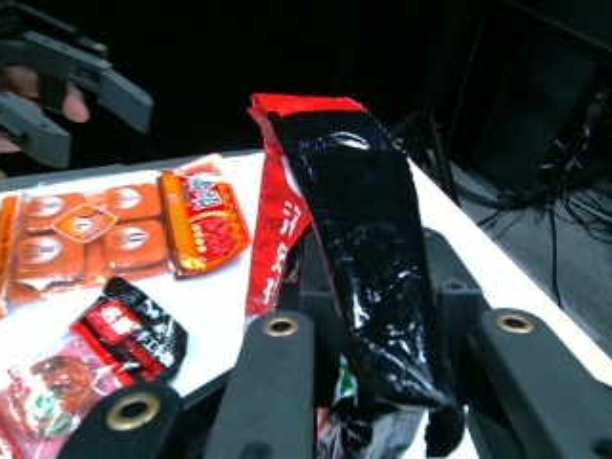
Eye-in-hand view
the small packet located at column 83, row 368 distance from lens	35.4 cm.
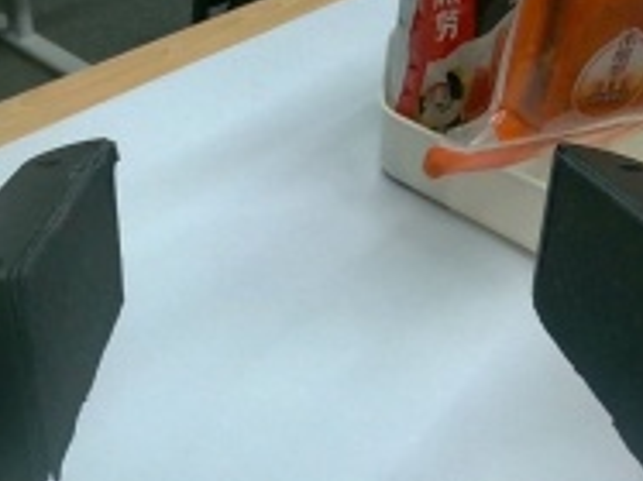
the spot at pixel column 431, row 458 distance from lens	31.9 cm.
